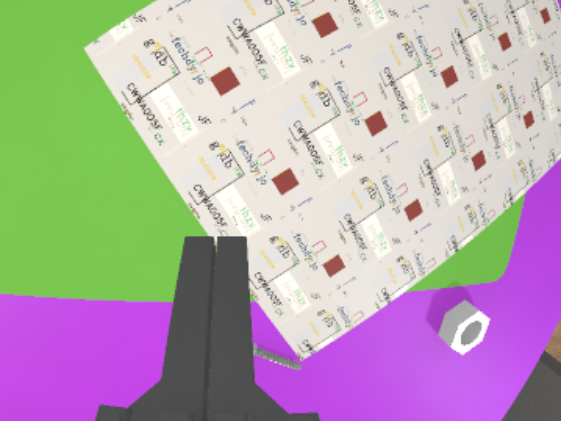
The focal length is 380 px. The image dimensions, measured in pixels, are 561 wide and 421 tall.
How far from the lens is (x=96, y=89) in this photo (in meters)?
0.150

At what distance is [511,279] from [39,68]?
336 millimetres

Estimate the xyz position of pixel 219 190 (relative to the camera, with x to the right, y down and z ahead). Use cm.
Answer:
(-2.9, -1.0, 17.8)

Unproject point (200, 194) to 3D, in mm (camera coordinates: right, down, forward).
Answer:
(-38, -7, 176)

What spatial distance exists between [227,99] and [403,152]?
0.099 metres

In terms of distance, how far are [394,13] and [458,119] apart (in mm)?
72

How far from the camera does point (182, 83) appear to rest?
0.159 meters

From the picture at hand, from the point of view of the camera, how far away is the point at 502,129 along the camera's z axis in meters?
0.213

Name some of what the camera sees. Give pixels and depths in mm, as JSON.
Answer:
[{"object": "nut", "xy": [458, 321], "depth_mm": 231}, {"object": "bolt", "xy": [275, 357], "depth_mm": 210}]

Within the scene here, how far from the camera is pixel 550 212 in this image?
0.250 metres

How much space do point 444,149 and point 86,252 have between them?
20.3cm

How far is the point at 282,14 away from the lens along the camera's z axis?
0.529 feet

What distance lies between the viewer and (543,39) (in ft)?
0.669

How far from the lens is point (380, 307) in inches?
8.86

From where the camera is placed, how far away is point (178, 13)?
149mm
